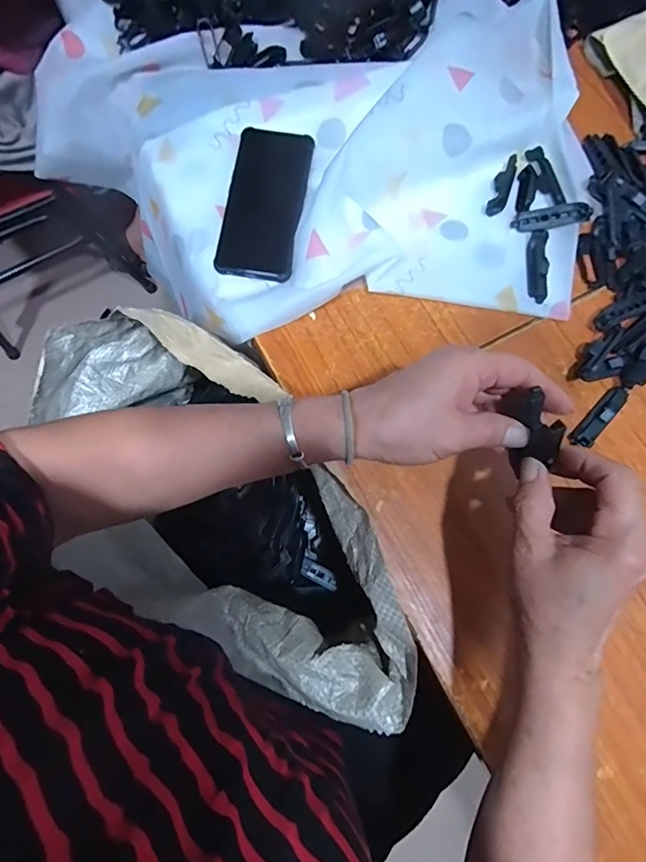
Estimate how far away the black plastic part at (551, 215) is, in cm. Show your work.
Edge pixels: (510, 227), (593, 210)
True size across the view ~ 8.4 cm
Apparent size = sqrt((593 - 510)**2 + (227 - 210)**2) = 85 px
Focal length ~ 470 px
Distance from the camera = focal length * true size / apparent size = 470 * 8.4 / 85 = 46.4 cm
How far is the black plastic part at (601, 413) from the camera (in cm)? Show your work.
Edge pixels: (622, 387), (575, 445)
True size across the view ~ 6.7 cm
Apparent size = sqrt((622 - 575)**2 + (445 - 387)**2) = 75 px
Distance from the camera = focal length * true size / apparent size = 470 * 6.7 / 75 = 42.0 cm
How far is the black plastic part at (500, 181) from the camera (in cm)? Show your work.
Edge pixels: (512, 154), (492, 216)
True size across the view ~ 6.7 cm
Apparent size = sqrt((512 - 492)**2 + (216 - 154)**2) = 65 px
Distance from the camera = focal length * true size / apparent size = 470 * 6.7 / 65 = 48.4 cm
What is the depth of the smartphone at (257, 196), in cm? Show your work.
Edge pixels: (278, 132), (250, 278)
True size across the view ~ 14.9 cm
Apparent size = sqrt((278 - 250)**2 + (278 - 132)**2) = 149 px
Distance from the camera = focal length * true size / apparent size = 470 * 14.9 / 149 = 47.0 cm
